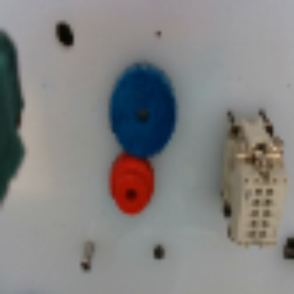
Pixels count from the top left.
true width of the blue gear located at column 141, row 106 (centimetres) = 6
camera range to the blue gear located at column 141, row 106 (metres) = 0.27
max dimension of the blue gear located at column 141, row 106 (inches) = 4
